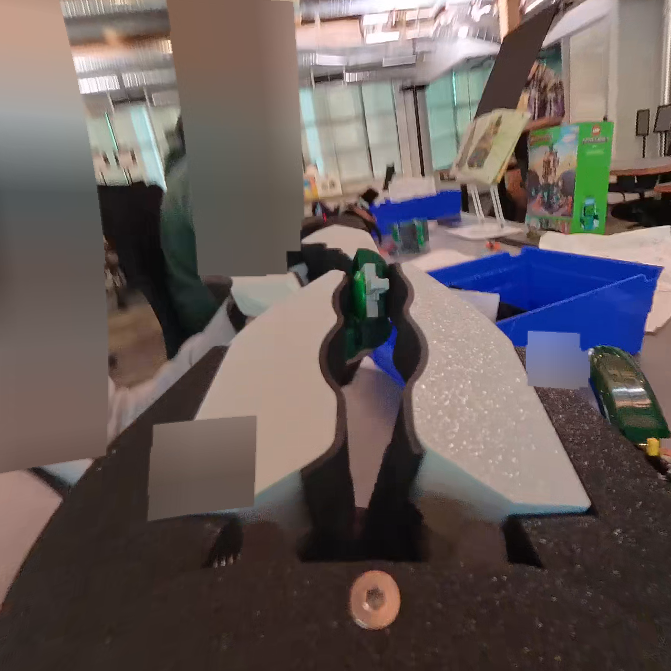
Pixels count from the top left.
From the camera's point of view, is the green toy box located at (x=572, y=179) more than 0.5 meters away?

Yes

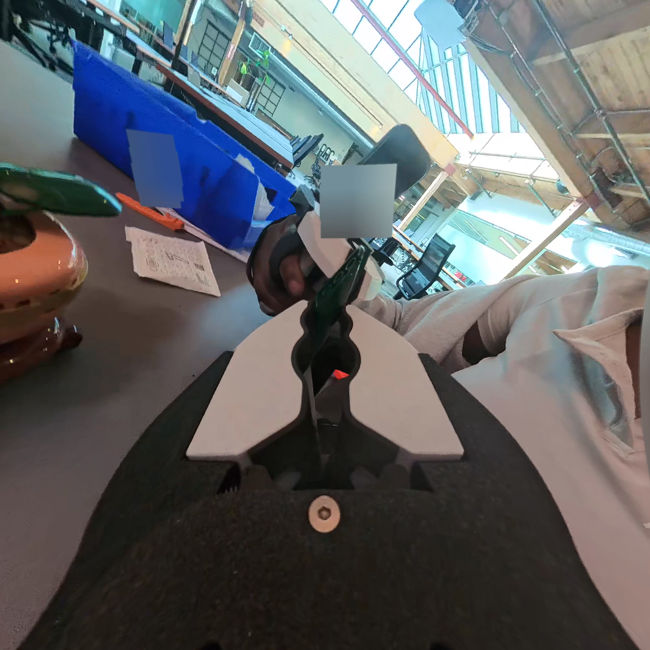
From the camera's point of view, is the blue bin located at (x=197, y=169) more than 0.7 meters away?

No

